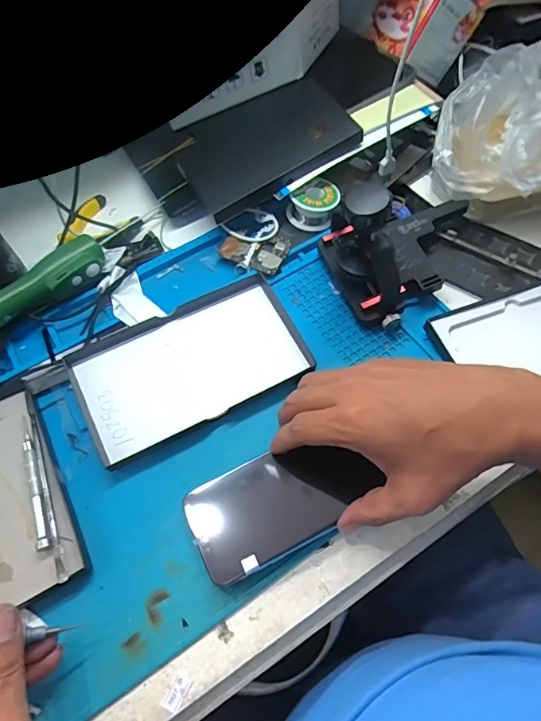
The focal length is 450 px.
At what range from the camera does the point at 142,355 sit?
410 millimetres

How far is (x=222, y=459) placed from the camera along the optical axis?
36.8 cm

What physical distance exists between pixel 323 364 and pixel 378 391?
13.1 centimetres

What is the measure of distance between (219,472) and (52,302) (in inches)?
9.18

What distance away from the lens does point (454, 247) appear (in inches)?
18.39

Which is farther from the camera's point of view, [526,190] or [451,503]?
[526,190]

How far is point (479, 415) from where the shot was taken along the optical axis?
0.845ft

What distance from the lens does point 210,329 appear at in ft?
1.385

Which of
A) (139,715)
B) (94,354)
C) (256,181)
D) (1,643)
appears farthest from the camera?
(256,181)

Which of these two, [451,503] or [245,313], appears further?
[245,313]

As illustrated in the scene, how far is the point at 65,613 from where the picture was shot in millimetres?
317

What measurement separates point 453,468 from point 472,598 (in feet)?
0.872

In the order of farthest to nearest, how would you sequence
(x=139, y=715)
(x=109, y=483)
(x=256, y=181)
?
(x=256, y=181) > (x=109, y=483) > (x=139, y=715)

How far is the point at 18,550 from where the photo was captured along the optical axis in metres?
0.335

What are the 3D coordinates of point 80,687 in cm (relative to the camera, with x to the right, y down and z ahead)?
(-12.6, 21.7, 29.7)

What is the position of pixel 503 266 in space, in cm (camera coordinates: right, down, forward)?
(23.3, -9.4, 44.8)

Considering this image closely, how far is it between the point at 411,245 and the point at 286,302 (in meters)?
0.137

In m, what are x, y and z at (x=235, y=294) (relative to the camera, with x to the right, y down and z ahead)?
(-0.034, -0.064, 0.433)

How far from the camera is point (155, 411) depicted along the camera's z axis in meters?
0.390

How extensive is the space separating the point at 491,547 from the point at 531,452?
25.6 cm

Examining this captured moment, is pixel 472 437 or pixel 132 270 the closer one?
pixel 472 437

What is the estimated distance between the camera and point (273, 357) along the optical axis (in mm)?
411

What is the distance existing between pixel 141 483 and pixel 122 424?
5.3 cm
